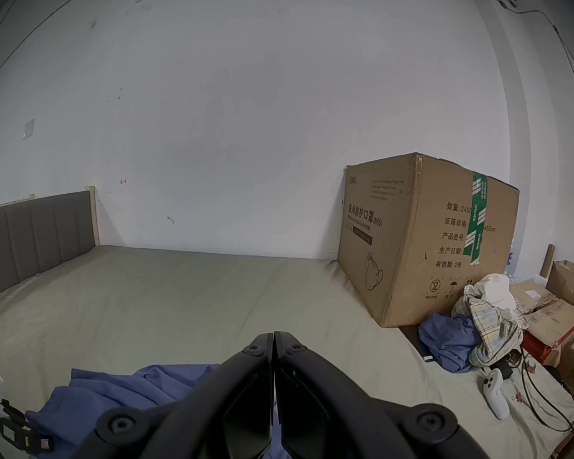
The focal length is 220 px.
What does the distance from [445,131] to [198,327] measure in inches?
61.40

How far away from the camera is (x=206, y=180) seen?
1055mm

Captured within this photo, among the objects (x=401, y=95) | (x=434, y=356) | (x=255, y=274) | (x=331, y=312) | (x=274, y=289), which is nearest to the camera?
(x=434, y=356)

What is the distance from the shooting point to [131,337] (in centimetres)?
40.9

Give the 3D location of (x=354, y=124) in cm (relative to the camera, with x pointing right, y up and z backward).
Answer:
(35.3, 54.4, -101.8)

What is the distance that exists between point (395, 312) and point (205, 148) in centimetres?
108.6

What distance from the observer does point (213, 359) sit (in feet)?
1.326

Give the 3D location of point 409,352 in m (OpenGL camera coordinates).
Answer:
(0.317, -0.309, -0.442)

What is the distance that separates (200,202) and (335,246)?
0.754m

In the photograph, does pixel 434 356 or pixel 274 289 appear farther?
pixel 274 289

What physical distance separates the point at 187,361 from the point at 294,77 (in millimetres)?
1242

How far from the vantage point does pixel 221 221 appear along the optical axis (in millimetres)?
1101

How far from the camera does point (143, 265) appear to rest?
838mm

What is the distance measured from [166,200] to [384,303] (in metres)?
1.128

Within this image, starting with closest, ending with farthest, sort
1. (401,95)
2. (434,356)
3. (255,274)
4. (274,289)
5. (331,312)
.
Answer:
(434,356)
(331,312)
(274,289)
(255,274)
(401,95)

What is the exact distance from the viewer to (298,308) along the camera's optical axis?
0.646m

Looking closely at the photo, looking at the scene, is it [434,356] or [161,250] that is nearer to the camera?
[434,356]

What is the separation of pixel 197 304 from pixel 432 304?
28.74 inches

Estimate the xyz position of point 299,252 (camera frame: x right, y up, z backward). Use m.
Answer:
(0.068, -0.120, -1.153)

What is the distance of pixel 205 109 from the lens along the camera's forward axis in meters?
0.975

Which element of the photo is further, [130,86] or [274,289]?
[130,86]

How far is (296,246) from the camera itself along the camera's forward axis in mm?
1146

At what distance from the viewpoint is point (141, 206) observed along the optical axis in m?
1.063
